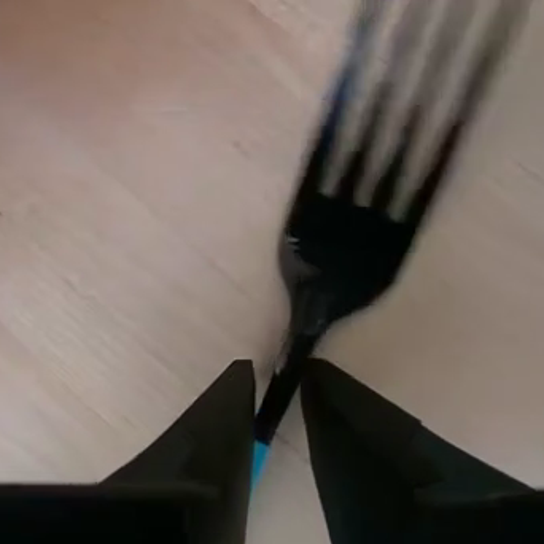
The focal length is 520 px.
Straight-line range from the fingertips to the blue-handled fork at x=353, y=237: 1.3 in.
